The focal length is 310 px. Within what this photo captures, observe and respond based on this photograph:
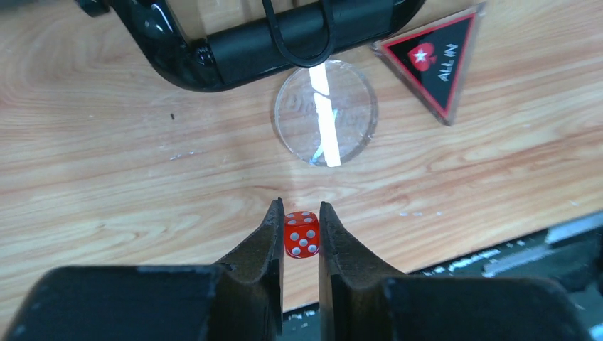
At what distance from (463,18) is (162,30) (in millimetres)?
156

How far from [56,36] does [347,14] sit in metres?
0.133

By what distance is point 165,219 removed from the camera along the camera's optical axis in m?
0.171

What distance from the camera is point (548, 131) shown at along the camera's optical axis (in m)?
0.212

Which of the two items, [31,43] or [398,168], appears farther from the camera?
[398,168]

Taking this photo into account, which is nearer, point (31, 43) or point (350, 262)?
point (350, 262)

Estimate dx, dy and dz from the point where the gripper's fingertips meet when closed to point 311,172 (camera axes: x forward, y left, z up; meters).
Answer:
(0.033, -0.004, 0.018)

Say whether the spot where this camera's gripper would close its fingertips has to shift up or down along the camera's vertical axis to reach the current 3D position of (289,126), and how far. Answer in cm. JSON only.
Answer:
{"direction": "up", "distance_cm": 4.4}

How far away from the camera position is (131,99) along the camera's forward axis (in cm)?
15.2

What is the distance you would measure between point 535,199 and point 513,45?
0.373 feet

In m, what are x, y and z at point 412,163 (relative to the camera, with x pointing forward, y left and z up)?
(0.196, -0.067, 0.006)

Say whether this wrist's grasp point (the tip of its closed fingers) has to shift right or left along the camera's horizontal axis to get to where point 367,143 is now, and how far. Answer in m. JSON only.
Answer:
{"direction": "right", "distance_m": 0.038}

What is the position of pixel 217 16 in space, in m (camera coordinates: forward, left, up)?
(0.150, 0.044, 0.077)

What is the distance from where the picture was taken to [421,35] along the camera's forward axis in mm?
168

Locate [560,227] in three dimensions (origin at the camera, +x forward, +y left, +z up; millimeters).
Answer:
(241, -201, -43)

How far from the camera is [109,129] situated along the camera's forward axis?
15.3cm

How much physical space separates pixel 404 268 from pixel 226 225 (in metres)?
0.127

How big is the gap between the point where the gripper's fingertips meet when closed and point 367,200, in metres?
0.062

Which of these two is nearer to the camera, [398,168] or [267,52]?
[267,52]

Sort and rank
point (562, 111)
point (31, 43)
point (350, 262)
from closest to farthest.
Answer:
point (350, 262)
point (31, 43)
point (562, 111)

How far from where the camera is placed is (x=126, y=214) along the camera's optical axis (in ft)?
0.544

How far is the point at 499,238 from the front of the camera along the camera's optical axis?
0.229m

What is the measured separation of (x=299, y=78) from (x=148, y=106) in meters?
0.079

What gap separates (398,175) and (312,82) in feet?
0.263

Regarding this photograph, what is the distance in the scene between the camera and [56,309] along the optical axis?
0.102 ft

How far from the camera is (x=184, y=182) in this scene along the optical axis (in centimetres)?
16.8

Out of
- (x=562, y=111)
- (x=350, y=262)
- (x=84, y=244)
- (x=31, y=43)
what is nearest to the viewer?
(x=350, y=262)
